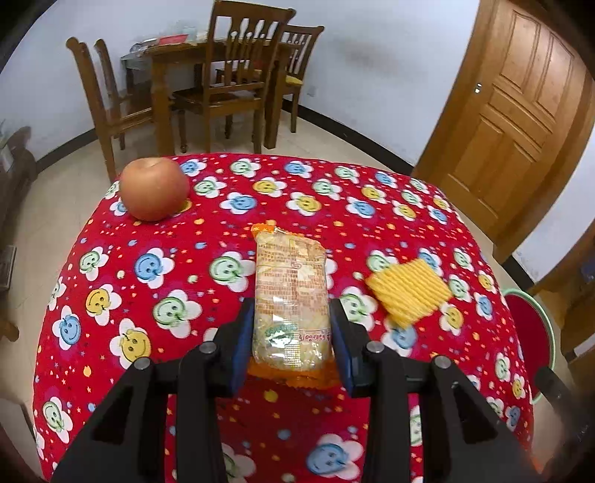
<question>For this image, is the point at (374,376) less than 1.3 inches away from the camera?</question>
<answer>no</answer>
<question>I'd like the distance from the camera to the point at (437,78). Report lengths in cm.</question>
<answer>around 95.5 centimeters</answer>
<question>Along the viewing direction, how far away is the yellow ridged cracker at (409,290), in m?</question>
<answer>around 0.181 meters</answer>
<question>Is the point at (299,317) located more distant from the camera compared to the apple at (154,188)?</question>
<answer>no</answer>
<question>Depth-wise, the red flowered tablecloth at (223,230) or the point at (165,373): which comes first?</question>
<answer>the point at (165,373)</answer>
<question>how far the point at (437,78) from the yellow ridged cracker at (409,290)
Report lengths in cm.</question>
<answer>around 158.9 centimeters</answer>
